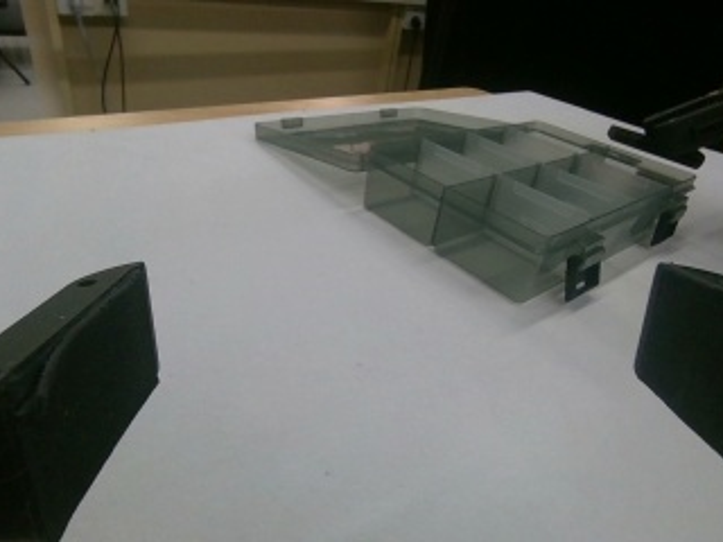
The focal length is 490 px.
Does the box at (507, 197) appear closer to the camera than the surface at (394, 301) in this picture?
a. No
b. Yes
a.

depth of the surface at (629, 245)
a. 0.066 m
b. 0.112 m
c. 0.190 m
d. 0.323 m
d.

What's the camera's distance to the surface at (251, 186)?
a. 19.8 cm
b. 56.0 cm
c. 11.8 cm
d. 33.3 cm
d.

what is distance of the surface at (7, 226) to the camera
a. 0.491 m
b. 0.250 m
b.

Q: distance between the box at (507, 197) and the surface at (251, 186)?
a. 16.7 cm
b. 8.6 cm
a.

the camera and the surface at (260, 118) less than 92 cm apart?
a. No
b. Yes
b.

